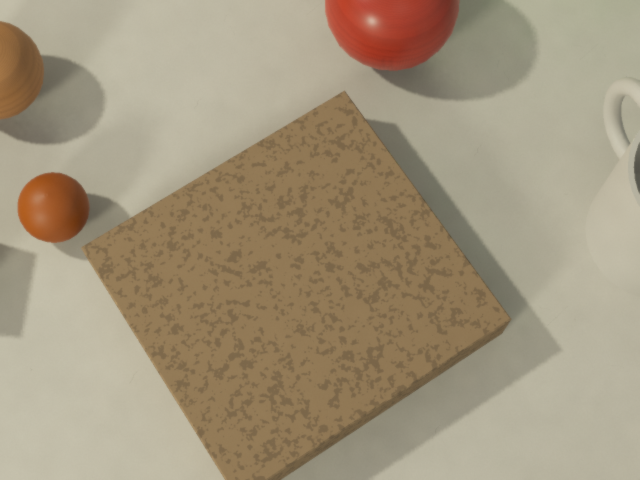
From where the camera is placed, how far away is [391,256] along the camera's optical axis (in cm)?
63.3

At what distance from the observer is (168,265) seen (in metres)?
0.63

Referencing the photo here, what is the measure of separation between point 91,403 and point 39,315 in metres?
0.06

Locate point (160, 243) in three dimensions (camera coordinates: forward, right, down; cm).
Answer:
(63.4, -8.7, 0.2)

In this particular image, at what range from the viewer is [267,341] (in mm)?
617

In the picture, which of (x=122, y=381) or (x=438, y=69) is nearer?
(x=122, y=381)

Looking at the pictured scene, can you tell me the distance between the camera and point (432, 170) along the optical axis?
2.249ft

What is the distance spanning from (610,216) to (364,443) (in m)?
0.18

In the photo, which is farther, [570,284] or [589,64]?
[589,64]

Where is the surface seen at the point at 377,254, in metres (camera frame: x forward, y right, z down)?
(0.633, 0.031, 0.008)

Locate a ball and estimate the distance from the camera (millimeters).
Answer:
(53, 207), 635 millimeters

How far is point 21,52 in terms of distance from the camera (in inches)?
25.74

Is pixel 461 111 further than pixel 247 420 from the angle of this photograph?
Yes

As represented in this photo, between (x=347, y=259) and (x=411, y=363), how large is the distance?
67mm

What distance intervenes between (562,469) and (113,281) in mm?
264

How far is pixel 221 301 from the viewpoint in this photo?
0.62 m

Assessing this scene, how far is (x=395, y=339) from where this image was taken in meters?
0.62

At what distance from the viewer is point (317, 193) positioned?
2.112ft
